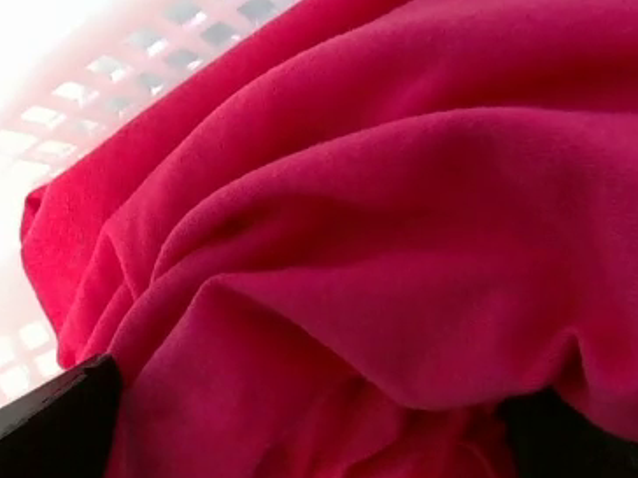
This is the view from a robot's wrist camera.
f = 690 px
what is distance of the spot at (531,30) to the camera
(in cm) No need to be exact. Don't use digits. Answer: ten centimetres
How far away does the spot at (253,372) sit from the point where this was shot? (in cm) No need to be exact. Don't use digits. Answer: eleven centimetres
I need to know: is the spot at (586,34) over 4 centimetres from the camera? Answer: yes
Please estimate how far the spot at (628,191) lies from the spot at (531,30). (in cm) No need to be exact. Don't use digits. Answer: three centimetres
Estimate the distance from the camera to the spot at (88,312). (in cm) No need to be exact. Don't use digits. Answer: fifteen centimetres
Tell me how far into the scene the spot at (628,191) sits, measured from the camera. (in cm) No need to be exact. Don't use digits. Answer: nine centimetres
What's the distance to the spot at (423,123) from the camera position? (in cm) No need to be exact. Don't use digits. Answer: ten centimetres
